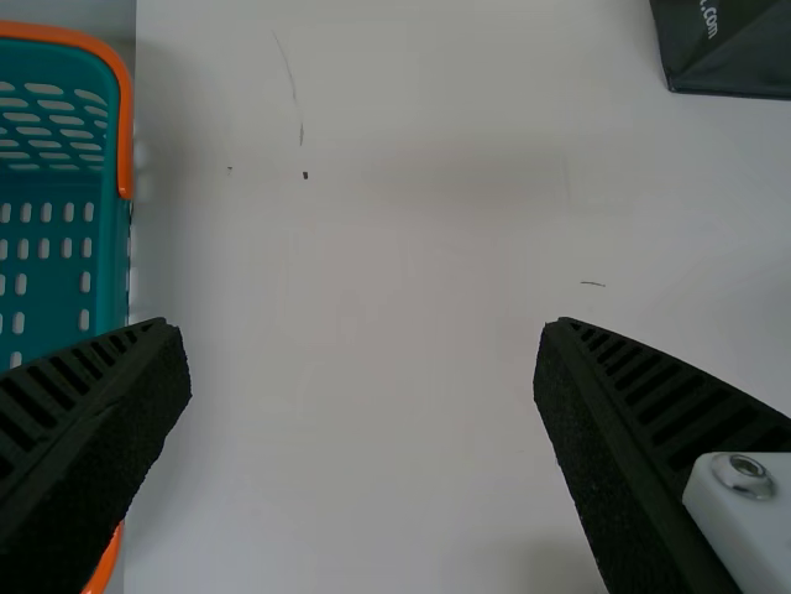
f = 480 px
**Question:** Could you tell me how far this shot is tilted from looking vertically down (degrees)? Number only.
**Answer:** 15

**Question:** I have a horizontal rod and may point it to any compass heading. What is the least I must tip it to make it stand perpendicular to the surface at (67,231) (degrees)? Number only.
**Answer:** 90

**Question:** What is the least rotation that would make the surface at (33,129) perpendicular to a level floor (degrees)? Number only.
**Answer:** 6

